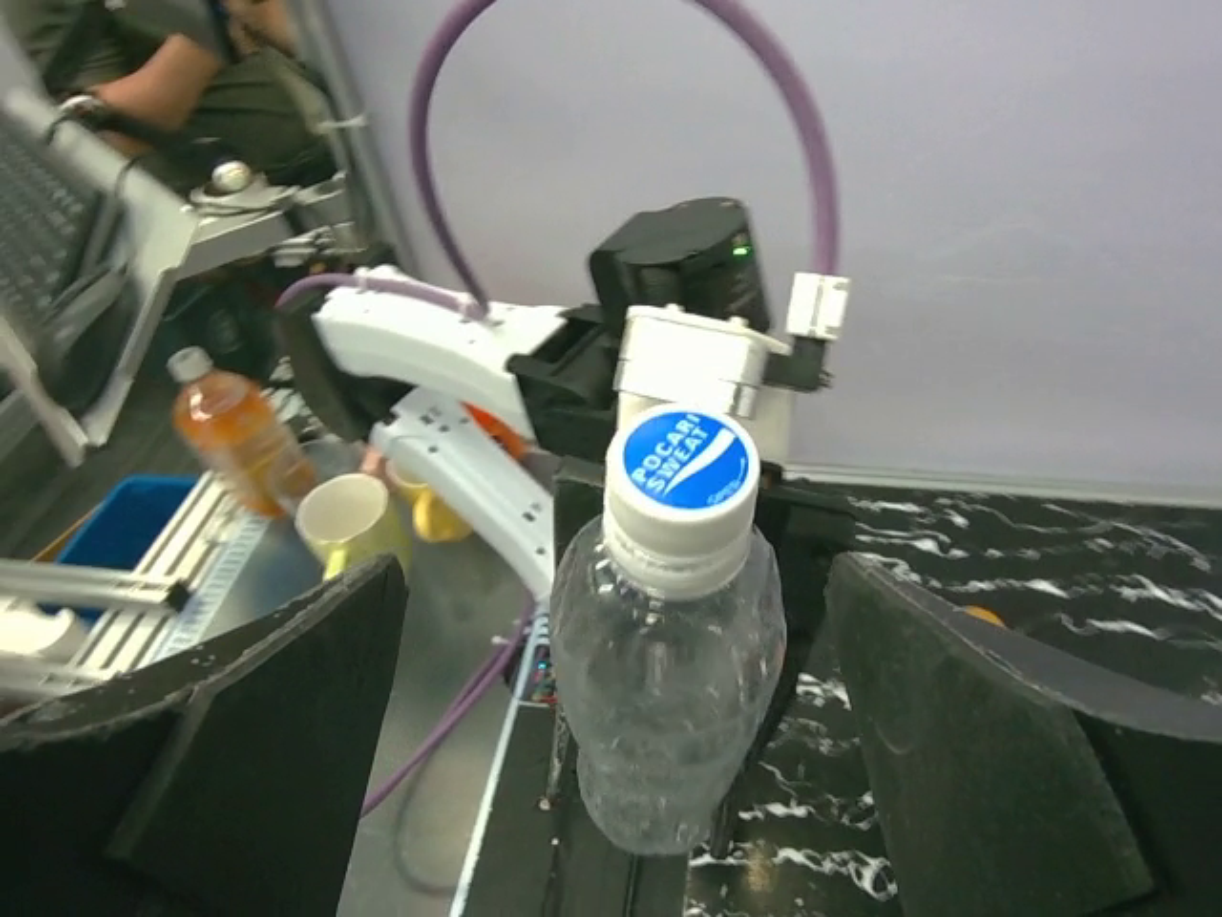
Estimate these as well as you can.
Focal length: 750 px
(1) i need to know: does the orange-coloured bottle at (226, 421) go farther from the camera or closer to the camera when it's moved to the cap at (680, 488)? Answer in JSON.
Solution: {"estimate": "closer"}
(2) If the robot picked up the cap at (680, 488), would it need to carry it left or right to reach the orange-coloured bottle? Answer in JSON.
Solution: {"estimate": "left"}
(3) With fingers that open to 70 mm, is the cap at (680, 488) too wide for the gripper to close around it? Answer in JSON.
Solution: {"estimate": false}
